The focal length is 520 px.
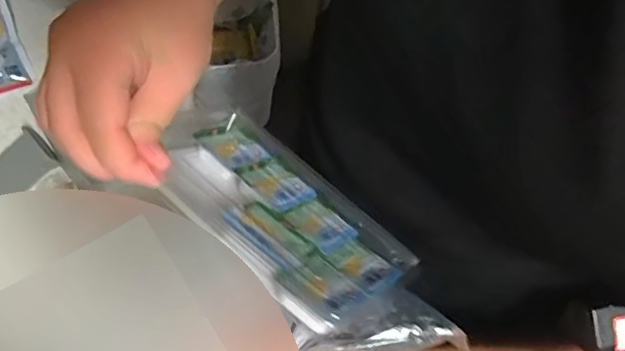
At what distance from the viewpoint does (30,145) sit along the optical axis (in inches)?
25.11

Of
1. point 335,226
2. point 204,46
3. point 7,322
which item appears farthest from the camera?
point 7,322

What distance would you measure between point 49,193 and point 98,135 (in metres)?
0.450

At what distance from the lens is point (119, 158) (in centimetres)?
23.7

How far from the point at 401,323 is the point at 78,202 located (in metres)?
0.493

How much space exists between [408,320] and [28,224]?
51.9 cm

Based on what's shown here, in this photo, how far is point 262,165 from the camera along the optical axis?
1.072 ft

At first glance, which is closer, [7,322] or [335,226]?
[335,226]

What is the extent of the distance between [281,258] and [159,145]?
0.083m

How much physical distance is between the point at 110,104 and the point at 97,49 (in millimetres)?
24

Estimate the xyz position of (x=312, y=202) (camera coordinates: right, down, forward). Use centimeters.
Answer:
(0.0, 1.8, 32.3)

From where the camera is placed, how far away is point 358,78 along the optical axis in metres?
0.328

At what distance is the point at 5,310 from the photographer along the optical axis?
0.602m

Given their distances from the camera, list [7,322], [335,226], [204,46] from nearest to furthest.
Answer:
[204,46], [335,226], [7,322]

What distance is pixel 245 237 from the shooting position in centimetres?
26.0

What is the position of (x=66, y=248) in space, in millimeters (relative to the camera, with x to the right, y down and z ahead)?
(-316, 94, 639)

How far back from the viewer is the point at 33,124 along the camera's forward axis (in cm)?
64.2

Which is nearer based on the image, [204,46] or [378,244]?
[204,46]

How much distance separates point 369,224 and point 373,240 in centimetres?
1.0

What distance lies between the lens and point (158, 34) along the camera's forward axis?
0.797 feet

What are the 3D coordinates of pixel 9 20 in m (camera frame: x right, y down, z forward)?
(-0.391, -0.199, 0.659)

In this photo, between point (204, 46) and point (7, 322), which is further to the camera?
point (7, 322)

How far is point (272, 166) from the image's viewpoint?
0.331m
